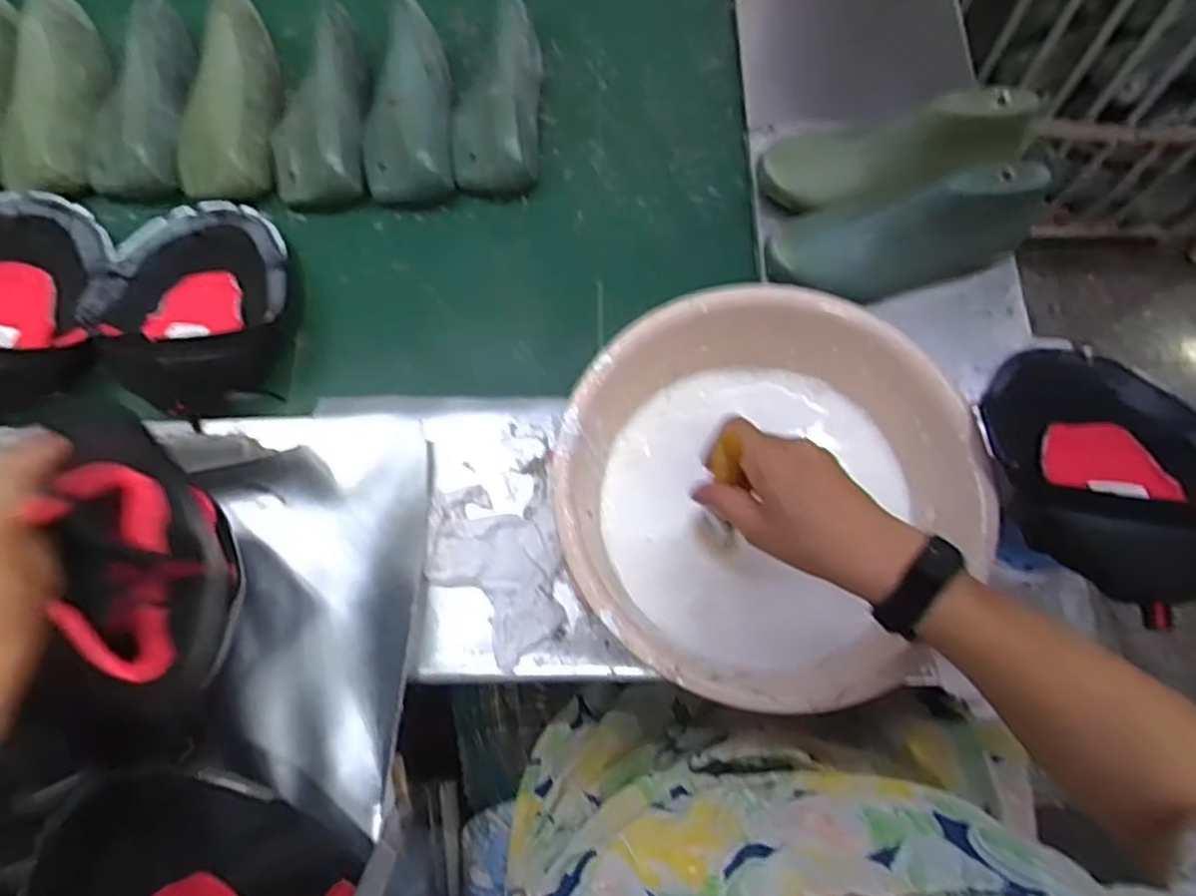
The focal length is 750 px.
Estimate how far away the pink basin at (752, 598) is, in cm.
58.3
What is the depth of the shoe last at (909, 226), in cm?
68.4
